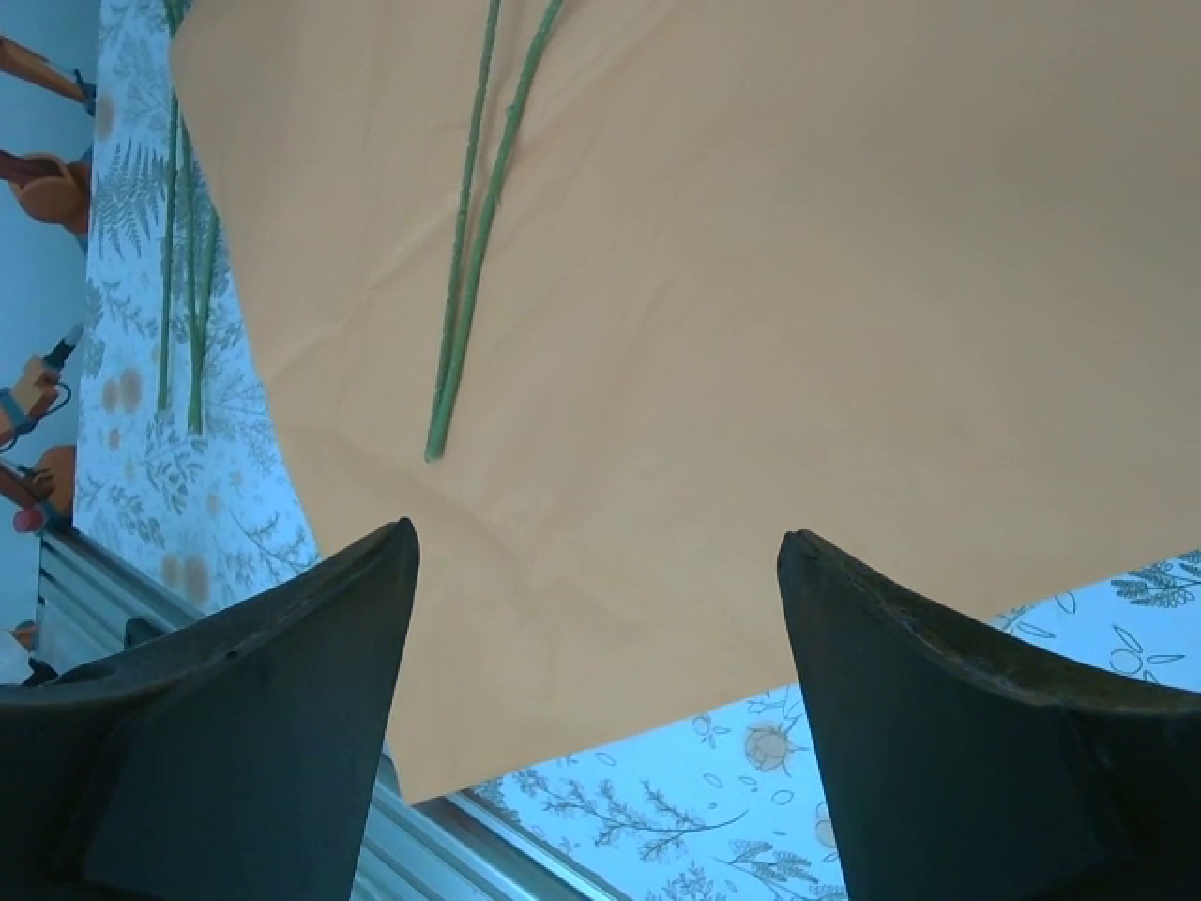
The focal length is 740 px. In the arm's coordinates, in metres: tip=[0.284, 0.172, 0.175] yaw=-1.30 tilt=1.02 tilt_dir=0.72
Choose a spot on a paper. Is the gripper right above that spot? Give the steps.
Paper: at (845, 271)
Where the gripper would land: (846, 500)
Error right in the image ≈ 0.001 m
Error up in the image ≈ 0.087 m
Image right, in the arm's axes = (cos(yaw), sin(yaw)) = (cos(-1.30), sin(-1.30)) = (0.267, -0.964)
Image up, in the arm's axes = (-sin(yaw), cos(yaw)) = (0.964, 0.267)
Move = error right × image right + error up × image up = 0.001 × (0.267, -0.964) + 0.087 × (0.964, 0.267) = (0.084, 0.022) m
New position = tip + move = (0.284, 0.172) + (0.084, 0.022) = (0.368, 0.194) m
Distance to move = √(0.084² + 0.022²) = 0.087 m
Lined up (within 0.02 m)? 0.087 ≥ 0.02, so no
